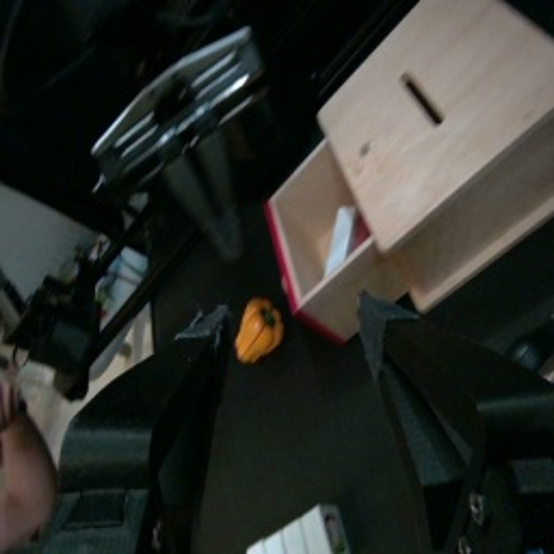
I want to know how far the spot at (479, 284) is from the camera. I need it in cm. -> 32.1 centimetres or so.
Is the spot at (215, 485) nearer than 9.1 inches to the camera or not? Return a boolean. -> False
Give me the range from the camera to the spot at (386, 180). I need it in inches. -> The depth is 10.0 inches.
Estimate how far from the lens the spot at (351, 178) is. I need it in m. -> That's 0.276 metres.
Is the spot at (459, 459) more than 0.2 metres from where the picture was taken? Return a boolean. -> False
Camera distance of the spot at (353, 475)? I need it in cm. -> Somewhere near 35.3 centimetres.
